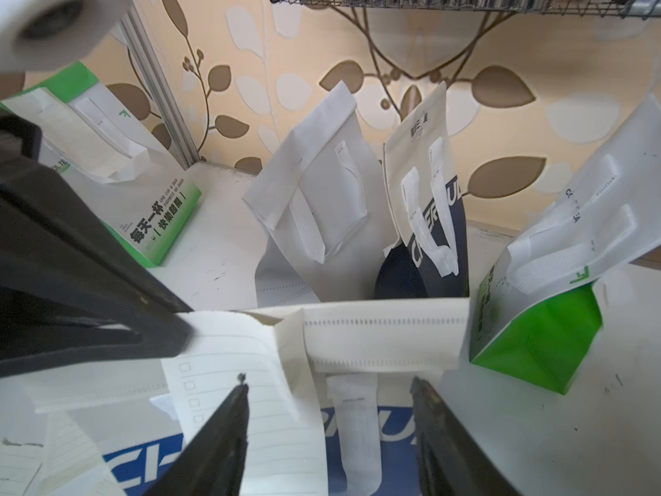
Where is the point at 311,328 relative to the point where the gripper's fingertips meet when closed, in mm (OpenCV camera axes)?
(-8, -14, 34)

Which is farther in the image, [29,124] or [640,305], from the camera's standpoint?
[640,305]

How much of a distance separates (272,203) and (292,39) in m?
0.370

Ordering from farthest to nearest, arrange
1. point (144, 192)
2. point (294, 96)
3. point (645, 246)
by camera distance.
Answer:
point (294, 96)
point (144, 192)
point (645, 246)

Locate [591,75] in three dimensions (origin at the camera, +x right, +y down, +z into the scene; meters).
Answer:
(0.328, -0.203, 0.350)

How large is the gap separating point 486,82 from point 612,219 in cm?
27.8

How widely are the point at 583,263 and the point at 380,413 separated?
0.635 feet

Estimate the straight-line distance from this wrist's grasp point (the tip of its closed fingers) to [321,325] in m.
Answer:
0.037

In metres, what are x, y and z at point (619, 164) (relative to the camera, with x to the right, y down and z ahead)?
(0.225, -0.061, 0.219)

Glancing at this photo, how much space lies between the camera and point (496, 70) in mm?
385

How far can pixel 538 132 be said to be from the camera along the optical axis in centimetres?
41.1

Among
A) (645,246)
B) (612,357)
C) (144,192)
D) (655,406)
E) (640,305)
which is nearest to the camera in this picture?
(645,246)

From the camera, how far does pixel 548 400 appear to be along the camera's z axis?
12.92 inches

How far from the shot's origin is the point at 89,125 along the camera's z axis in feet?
1.427

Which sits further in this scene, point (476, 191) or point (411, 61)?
point (476, 191)

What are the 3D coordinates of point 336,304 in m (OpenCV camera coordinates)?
(0.003, 0.023, 0.124)

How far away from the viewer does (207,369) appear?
0.429 ft

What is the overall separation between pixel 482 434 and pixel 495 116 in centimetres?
40.0

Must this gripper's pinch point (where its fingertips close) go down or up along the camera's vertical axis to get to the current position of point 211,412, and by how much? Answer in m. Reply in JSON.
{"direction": "down", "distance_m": 0.029}

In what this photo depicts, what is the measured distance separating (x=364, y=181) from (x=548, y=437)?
33.9 centimetres

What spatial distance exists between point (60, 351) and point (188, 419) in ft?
0.218

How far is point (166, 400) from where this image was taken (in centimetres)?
14.2

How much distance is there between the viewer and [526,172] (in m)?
0.451

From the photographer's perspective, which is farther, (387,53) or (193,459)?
(387,53)

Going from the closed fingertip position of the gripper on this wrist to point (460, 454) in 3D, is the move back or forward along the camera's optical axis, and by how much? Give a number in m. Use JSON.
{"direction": "back", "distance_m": 0.029}

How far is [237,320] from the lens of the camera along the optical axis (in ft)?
0.386

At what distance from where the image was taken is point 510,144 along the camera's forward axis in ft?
1.431
